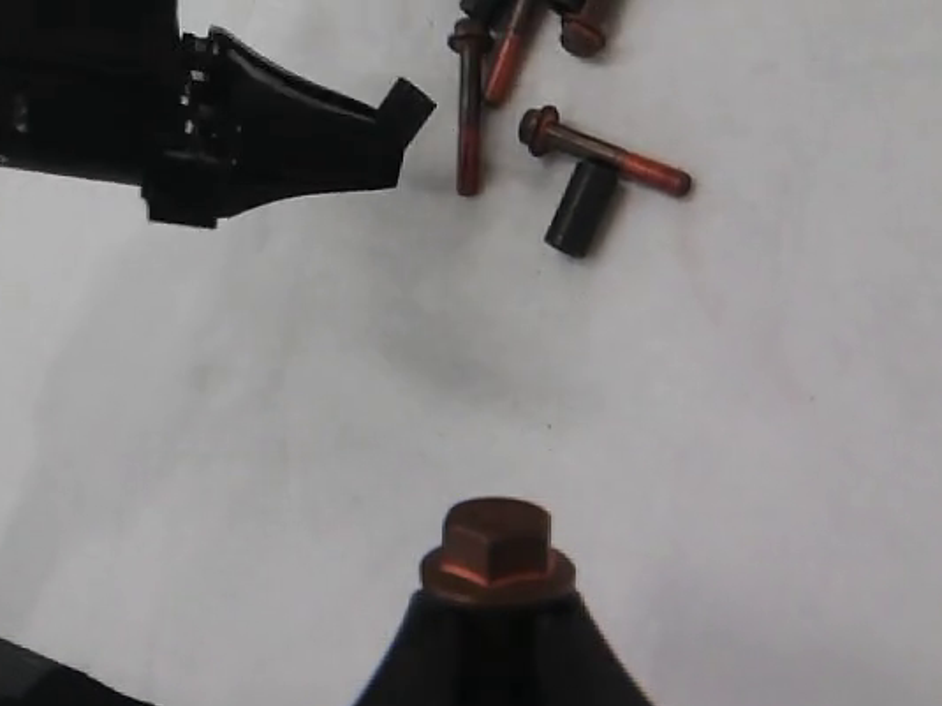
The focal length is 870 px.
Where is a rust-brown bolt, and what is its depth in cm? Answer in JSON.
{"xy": [544, 136], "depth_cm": 35.2}
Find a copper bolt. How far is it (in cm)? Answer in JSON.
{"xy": [513, 43], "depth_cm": 37.2}
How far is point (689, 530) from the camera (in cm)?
31.4
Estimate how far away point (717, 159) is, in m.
0.33
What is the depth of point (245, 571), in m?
0.40
